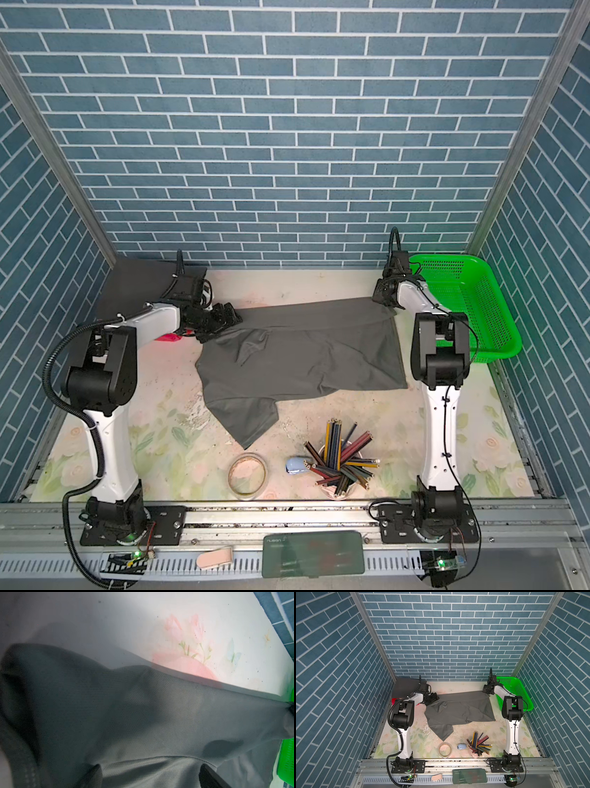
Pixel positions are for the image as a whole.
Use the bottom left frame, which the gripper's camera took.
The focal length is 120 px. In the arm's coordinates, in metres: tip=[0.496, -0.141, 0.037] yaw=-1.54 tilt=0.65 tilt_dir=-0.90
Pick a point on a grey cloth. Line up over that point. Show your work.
Grey cloth: pixel (149, 714)
Where the gripper would land: (137, 757)
Offset right in the image ≈ 0.012 m
Offset up in the image ≈ 0.037 m
Image right, in the arm's axes = (cos(yaw), sin(yaw)) = (cos(-1.54), sin(-1.54)) = (0.031, -1.000)
Image up, in the arm's axes = (-sin(yaw), cos(yaw)) = (1.000, 0.031)
Move = offset right * image right + offset up * image up = 0.012 * (0.031, -1.000) + 0.037 * (1.000, 0.031) = (0.037, -0.011) m
Target = tip + move = (0.496, -0.141) + (0.037, -0.011) = (0.533, -0.152) m
Distance to move = sqrt(0.037^2 + (-0.011)^2) = 0.039 m
Lined up before the move (within 0.02 m)? 0.039 >= 0.02, so no
